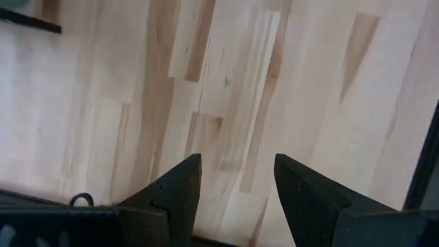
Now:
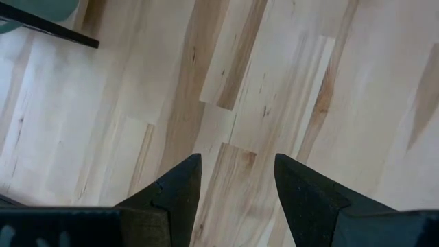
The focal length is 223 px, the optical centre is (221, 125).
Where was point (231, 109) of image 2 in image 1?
[197, 81]
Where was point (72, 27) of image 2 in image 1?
[32, 13]
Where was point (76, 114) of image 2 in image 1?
[50, 100]
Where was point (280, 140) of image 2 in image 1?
[242, 105]
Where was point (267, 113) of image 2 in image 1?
[228, 82]
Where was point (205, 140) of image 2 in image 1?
[177, 113]
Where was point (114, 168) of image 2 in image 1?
[97, 146]
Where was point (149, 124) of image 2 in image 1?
[124, 103]
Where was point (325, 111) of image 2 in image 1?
[276, 76]
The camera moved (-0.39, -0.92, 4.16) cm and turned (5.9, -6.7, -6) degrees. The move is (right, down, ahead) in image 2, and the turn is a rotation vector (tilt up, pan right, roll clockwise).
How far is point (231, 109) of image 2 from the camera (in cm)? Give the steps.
In image 1: (197, 81)
Lens distortion: small
Without the rotation = (197, 81) rotated by (-5.9, 6.7, 6) degrees = (227, 104)
Shift in y = 104 - 109 = -5 px, too small to triangulate
Depth by eye ≈ 26.8 cm
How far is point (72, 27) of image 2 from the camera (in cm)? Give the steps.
In image 1: (32, 13)
Lens distortion: small
Without the rotation = (32, 13) rotated by (-5.9, 6.7, 6) degrees = (90, 33)
Shift in x = 90 - 72 = 18 px
Pixels from centre = 90 - 221 = -131 px
Depth = (focal length · move right - pixels from centre · move ahead) / shift = (223 · (-0.39) - (-131) · 4.16) / 18 = (-86.97 - (-544.96)) / 18 = 457.99 / 18 = 25.4 cm
